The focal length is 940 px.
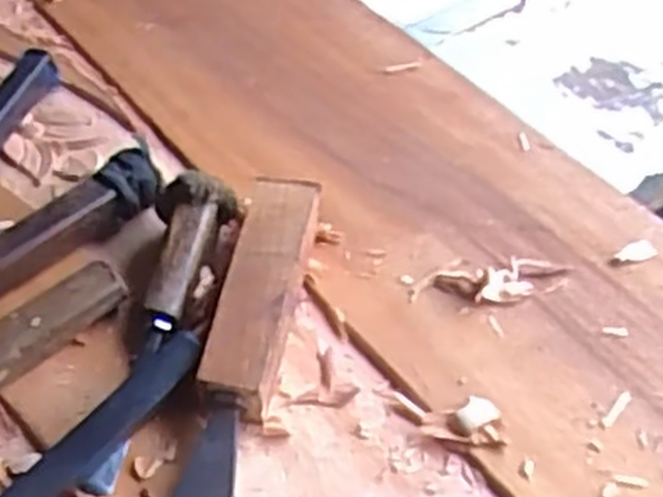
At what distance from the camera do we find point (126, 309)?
483 mm

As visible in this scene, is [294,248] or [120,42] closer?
[294,248]

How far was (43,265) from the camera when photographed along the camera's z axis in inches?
19.77

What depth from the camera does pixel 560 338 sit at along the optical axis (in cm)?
48.0

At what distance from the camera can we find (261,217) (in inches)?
18.91

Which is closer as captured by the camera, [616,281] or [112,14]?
[616,281]

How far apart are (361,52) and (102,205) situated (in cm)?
21.2

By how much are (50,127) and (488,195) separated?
0.894 ft

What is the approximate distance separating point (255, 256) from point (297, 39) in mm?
216

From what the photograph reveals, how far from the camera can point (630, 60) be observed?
0.653m

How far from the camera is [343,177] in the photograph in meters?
0.551

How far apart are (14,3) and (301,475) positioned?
41.8 cm

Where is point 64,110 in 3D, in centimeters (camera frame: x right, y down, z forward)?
(-17.0, -8.8, 59.2)

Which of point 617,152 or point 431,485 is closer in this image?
point 431,485

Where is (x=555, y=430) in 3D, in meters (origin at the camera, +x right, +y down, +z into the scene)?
(0.105, 0.086, 0.443)

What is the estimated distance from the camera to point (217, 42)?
2.076 feet

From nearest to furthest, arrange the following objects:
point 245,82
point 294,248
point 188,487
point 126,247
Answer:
point 188,487 < point 294,248 < point 126,247 < point 245,82

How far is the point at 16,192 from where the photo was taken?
0.547 m

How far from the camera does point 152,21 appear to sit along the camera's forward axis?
65.5 centimetres

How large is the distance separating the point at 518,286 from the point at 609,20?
27.7 cm

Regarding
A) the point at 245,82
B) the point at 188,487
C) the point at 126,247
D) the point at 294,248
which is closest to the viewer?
the point at 188,487

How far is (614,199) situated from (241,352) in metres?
0.244

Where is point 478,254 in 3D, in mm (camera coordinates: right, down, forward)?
(80, 3, 515)
